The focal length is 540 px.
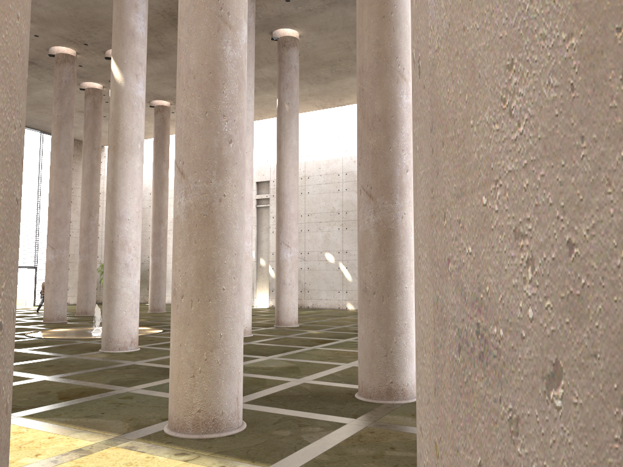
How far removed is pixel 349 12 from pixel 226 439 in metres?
15.9

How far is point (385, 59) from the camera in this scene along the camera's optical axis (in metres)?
7.50

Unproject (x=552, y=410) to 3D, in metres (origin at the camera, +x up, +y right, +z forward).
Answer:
(-0.34, 0.46, 1.04)

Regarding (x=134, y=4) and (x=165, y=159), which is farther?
(x=165, y=159)

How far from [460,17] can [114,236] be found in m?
12.0

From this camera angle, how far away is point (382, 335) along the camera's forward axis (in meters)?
7.18

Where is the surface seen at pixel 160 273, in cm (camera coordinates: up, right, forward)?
(-198, -736, 2636)

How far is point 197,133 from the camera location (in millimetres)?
5813

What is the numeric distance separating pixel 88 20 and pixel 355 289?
17.3 m

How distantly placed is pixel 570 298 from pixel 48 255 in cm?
2174

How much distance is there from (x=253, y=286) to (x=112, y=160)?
19.7 metres

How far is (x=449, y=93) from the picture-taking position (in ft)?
4.09

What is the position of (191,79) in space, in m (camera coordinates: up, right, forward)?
(1.68, -1.31, 5.89)

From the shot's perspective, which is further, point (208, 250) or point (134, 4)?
point (134, 4)

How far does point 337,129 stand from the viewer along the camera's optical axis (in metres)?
29.5

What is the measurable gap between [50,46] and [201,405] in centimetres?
1968

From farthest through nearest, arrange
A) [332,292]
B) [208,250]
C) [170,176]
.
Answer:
[170,176] > [332,292] > [208,250]

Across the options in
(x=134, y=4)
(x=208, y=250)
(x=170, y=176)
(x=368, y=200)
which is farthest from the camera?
(x=170, y=176)

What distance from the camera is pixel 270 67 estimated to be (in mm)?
22732

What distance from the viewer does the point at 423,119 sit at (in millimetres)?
1359

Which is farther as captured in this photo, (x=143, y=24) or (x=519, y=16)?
(x=143, y=24)

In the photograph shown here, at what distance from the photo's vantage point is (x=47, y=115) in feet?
96.4

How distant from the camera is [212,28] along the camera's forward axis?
592cm
